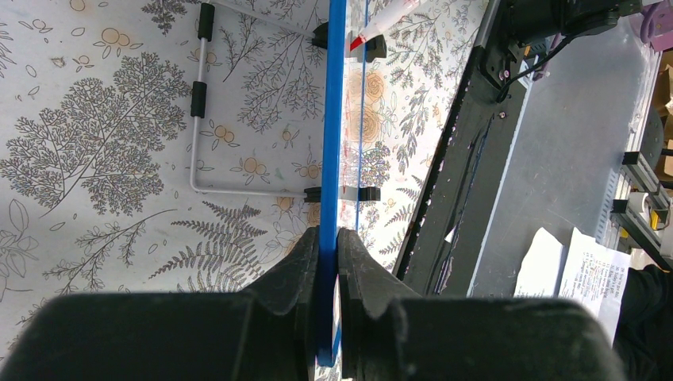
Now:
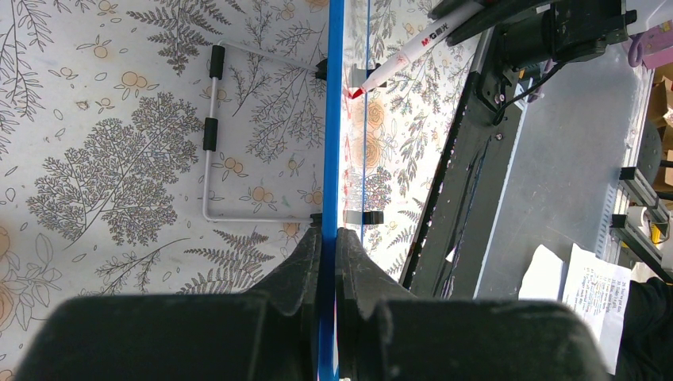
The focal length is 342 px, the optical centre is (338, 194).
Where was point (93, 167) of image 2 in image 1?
[71, 130]
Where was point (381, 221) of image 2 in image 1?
[378, 198]
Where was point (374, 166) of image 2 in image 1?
[372, 140]
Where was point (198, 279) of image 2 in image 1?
[186, 252]
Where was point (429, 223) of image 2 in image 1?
[429, 202]
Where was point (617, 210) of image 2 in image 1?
[618, 196]
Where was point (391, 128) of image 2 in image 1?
[391, 101]
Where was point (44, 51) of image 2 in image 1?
[14, 1]
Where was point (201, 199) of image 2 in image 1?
[188, 169]
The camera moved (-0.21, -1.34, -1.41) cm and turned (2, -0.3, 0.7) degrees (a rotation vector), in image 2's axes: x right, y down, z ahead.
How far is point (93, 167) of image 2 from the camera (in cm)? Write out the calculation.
Same point in image 1: (71, 130)
Lens distortion: small
Without the rotation = (71, 130) rotated by (-2, 0.3, -0.7) degrees = (75, 146)
Disparity in y = 146 - 167 = -21 px
Pixels from centre = 146 - 194 = -48 px
Depth = (focal length * move down - pixels from centre * move ahead) / disparity = (342 * (-1.34) - (-48) * (-1.41)) / (-21) = (-458.28 - 67.68) / (-21) = -525.96 / (-21) = 25.0 cm
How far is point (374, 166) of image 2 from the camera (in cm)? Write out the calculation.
Same point in image 1: (372, 140)
Lens distortion: small
Without the rotation = (372, 140) rotated by (-2, 0.3, -0.7) degrees = (373, 152)
Disparity in y = 152 - 166 = -14 px
Pixels from centre = 152 - 194 = -42 px
Depth = (focal length * move down - pixels from centre * move ahead) / disparity = (342 * (-1.34) - (-42) * (-1.41)) / (-14) = (-458.28 - 59.22) / (-14) = -517.5 / (-14) = 37.0 cm
